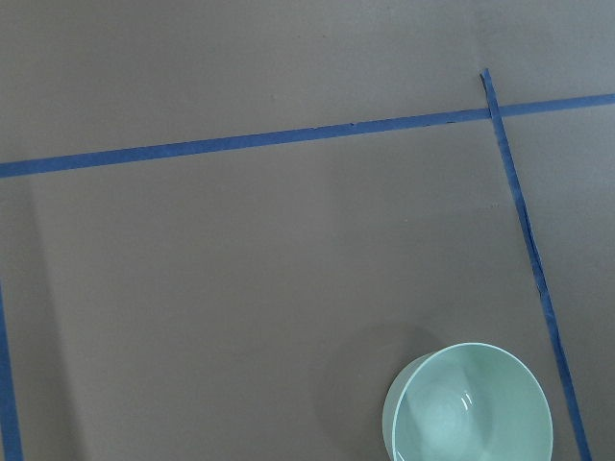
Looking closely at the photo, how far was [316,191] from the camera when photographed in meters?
0.339

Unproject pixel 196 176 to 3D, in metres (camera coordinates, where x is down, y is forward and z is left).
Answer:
(-0.041, 0.320, 0.080)

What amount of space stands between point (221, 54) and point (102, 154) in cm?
11.6

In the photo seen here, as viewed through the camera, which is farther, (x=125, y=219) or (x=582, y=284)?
(x=582, y=284)

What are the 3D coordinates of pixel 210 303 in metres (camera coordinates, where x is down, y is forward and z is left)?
(0.049, 0.309, 0.067)

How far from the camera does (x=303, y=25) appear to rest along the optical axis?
35.9 cm

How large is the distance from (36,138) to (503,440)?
1.276 feet

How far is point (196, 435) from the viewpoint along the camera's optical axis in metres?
0.293

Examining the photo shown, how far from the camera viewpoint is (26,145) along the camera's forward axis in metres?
0.297

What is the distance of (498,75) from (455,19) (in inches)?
2.44

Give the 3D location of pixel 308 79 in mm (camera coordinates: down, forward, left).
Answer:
(-121, 352, -1)

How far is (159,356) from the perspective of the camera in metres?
0.295

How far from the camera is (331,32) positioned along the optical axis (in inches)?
14.31

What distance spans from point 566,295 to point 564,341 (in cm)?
3.8

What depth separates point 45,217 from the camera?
0.961 feet

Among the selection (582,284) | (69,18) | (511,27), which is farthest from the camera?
(511,27)

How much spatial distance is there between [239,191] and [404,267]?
138 mm

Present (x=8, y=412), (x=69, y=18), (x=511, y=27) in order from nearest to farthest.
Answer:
(x=8, y=412) < (x=69, y=18) < (x=511, y=27)

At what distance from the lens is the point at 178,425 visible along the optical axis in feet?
0.957

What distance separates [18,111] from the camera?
0.299m

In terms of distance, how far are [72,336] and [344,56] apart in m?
0.287

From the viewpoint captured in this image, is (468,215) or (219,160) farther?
(468,215)

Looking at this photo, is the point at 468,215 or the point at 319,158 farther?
the point at 468,215
